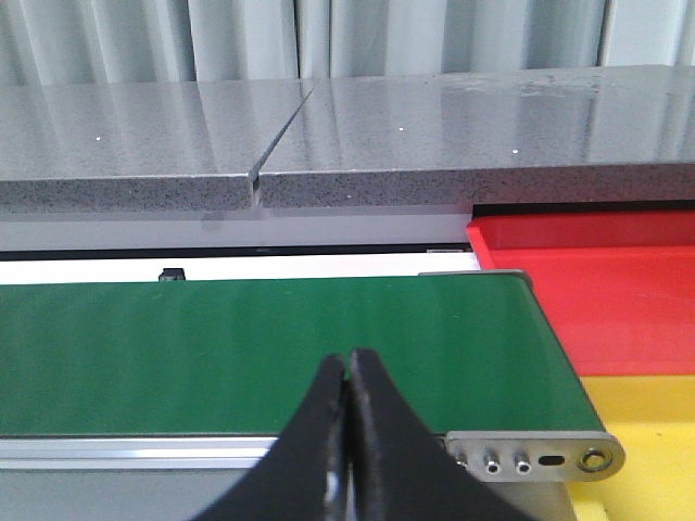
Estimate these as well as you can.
Operator: Should the hand be moved left or right to match up with the green conveyor belt near column 270, row 347? Use a full sentence.
Robot: To grasp the green conveyor belt near column 270, row 347, the jaws have to slide left.
Operator: how much left or right till im lined up with the red tray near column 608, row 282
No need to be exact. Use a full sentence.
Robot: The sideways correction needed to align the end effector with the red tray near column 608, row 282 is 24 centimeters to the right.
Operator: Seen from my wrist camera, is the yellow tray near column 652, row 423 above or below my line, and how far? No need to be exact. Use a full sentence.
Robot: In end-effector coordinates, the vertical delta from the gripper's pointing axis to the yellow tray near column 652, row 423 is 15 centimeters down.
Operator: Sideways, where's the yellow tray near column 652, row 423 compared to the fingertips? No need to be exact. Use a full sentence.
Robot: Measured sideways from the fingers, the position of the yellow tray near column 652, row 423 is 19 centimeters to the right.
